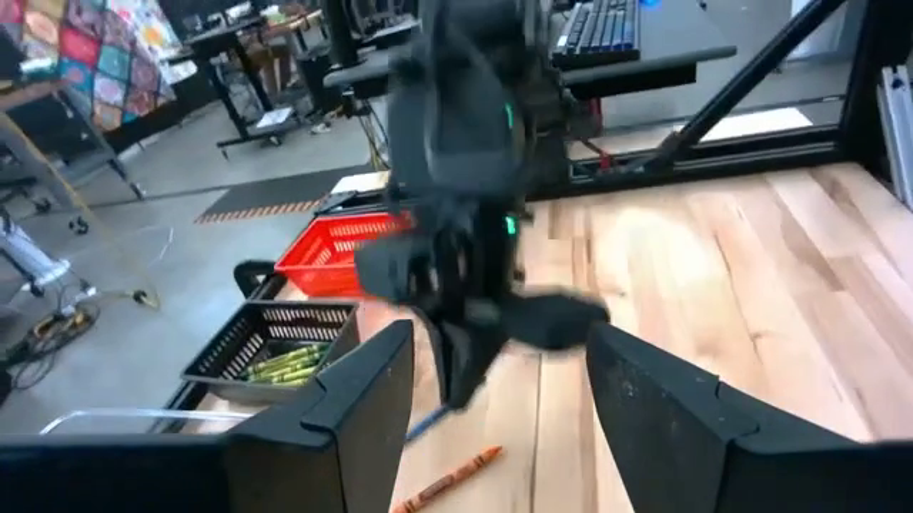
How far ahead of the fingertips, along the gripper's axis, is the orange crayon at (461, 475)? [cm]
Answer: 17.5 cm along the approach axis.
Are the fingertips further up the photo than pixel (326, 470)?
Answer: Yes.
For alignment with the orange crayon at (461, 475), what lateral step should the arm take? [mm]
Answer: 10 mm left to line up with the orange crayon at (461, 475).
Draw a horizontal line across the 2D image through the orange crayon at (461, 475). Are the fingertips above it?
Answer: Yes.
